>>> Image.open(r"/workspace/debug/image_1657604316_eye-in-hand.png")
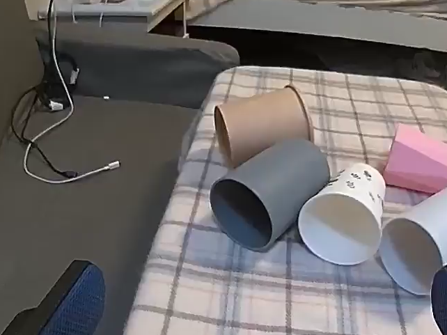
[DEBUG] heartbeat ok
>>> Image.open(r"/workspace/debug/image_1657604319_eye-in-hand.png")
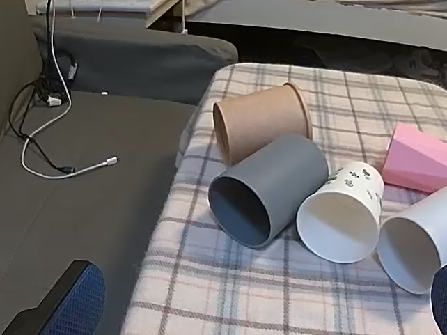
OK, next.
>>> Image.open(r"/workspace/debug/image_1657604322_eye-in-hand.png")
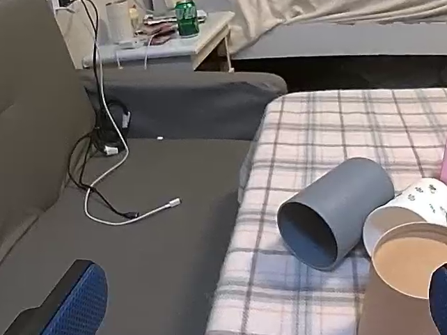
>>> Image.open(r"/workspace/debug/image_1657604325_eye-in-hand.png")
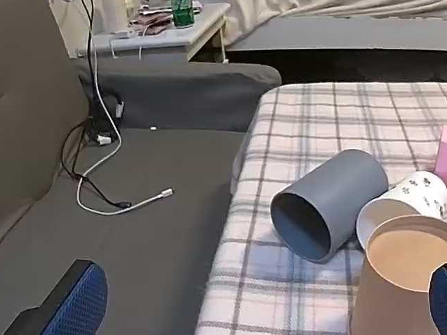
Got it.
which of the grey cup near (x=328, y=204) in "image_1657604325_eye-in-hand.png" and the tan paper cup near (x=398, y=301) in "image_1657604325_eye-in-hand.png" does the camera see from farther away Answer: the grey cup
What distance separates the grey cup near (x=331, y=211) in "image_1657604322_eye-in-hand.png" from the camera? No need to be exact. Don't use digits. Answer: fourteen inches
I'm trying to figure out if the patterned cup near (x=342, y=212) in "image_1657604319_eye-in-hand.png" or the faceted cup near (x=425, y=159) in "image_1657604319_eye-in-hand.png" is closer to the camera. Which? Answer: the patterned cup
